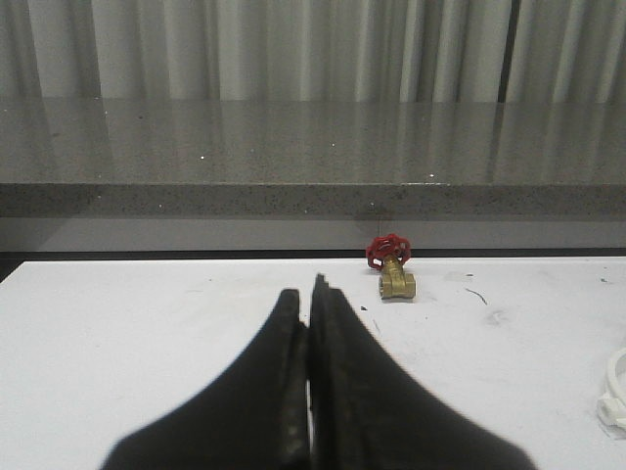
1. Tell me the distance from the viewpoint to the spot at (x=319, y=96). Roughly is fine. Write numbers in words.
forty-two inches
2. What is the true 3D distance from the spot at (x=319, y=96) to the spot at (x=473, y=413)? Roughly is fine. Write numbers in words.
thirty-two inches
3. The spot at (x=449, y=330) — depth? Roughly is fine. Write numbers in words.
eighteen inches
4. What's the additional depth of the spot at (x=546, y=428) compared with the spot at (x=374, y=433)? Roughly is fine. Write numbers in words.
eleven inches
5. What's the camera depth reading for the spot at (x=583, y=300)? Roughly is fine. Write numbers in words.
twenty inches
6. Is it more than 8 inches from the camera to the spot at (x=473, y=413)? Answer yes or no.
yes
7. Does the gap between the lens and the spot at (x=558, y=440) exceed 6 inches? Answer yes or no.
yes
